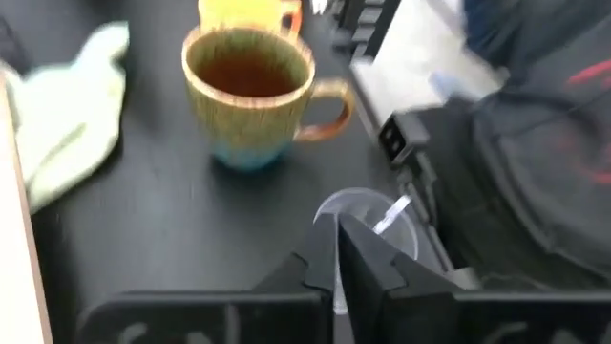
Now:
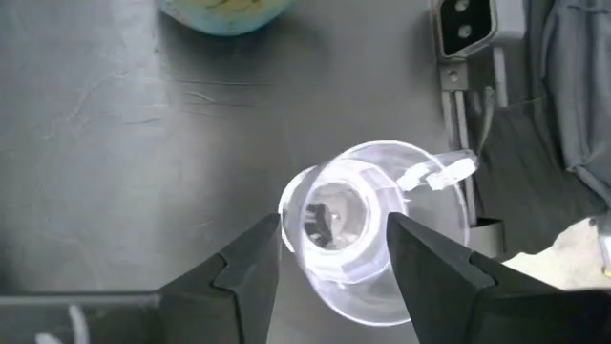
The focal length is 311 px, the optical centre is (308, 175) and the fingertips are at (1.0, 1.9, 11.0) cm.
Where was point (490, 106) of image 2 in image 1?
[428, 185]
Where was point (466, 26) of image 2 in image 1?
[396, 143]
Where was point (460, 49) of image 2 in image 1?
[395, 156]
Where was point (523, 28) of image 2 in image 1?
[425, 136]
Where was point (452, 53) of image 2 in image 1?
[392, 160]
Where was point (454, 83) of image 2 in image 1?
[402, 177]
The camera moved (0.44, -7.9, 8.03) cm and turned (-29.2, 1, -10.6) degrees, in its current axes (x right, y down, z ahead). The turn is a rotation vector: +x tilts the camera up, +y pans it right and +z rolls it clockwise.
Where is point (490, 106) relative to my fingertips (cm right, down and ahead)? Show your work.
In image 1: (428, 185)
Lens distortion: small
With the camera's turn undone = (428, 185) rotated by (29.2, -1, 10.6) degrees = (445, 41)
Parallax in y = 41 - 106 = -65 px
Pixels from centre = 41 - 175 = -134 px
Depth = (focal length × move down - pixels from centre × move ahead) / parallax = (311 × (-7.9) - (-134) × 8.03) / (-65) = (-2456.9 - (-1076.02)) / (-65) = -1380.88 / (-65) = 21.2 cm
Right of the camera ≈ 12.6 cm
Down from the camera ≈ -4.7 cm
From the fingertips = (right, down, depth) - fingertips = (12.6, -4.7, 21.2) - (1.0, 1.9, 11.0) = (11.6, -6.6, 10.2) cm
Between the fingers? no
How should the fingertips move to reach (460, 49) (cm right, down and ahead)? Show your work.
In image 1: (395, 156)
Lens distortion: small
With the camera's turn undone = (395, 156) rotated by (29.2, -1, 10.6) degrees = (422, -2)
Parallax in y = -2 - 49 = -51 px
Pixels from centre = -2 - 175 = -177 px
Depth = (focal length × move down - pixels from centre × move ahead) / parallax = (311 × (-7.9) - (-177) × 8.03) / (-51) = (-2456.9 - (-1421.31)) / (-51) = -1035.59 / (-51) = 20.3 cm
Right of the camera ≈ 10.1 cm
Down from the camera ≈ -8.4 cm
From the fingertips = (right, down, depth) - fingertips = (10.1, -8.4, 20.3) - (1.0, 1.9, 11.0) = (9.1, -10.3, 9.3) cm
Between the fingers? no
